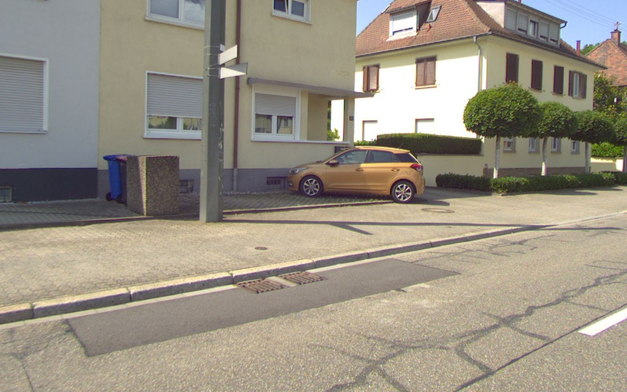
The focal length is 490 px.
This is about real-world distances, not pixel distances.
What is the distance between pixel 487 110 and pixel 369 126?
422 inches

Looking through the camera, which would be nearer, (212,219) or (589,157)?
(212,219)

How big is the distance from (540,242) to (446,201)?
5.71m

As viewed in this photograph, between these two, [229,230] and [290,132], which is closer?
[229,230]

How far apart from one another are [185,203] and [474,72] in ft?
54.3

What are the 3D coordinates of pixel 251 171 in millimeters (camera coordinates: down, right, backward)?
(-694, -1843, -14340)

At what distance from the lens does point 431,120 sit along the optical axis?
24.8 metres

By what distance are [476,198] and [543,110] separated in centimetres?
545

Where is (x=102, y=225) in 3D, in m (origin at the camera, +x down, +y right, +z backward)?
(0.50, -3.73, -8.53)

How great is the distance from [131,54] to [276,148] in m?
5.06

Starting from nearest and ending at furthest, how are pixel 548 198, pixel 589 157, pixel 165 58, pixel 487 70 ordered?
1. pixel 165 58
2. pixel 548 198
3. pixel 487 70
4. pixel 589 157

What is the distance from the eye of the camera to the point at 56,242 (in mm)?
7010

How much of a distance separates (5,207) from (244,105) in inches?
262

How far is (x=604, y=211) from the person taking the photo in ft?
45.2

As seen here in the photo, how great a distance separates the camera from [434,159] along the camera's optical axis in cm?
2004

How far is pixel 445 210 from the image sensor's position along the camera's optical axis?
1176 cm

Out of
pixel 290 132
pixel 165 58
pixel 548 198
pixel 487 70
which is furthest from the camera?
pixel 487 70

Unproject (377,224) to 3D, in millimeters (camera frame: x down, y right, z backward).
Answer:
(526, 1249, -9746)

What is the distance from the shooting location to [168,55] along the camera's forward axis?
1234 cm

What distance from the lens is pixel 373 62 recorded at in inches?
1083

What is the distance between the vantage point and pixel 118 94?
38.1ft

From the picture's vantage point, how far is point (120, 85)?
11640 mm
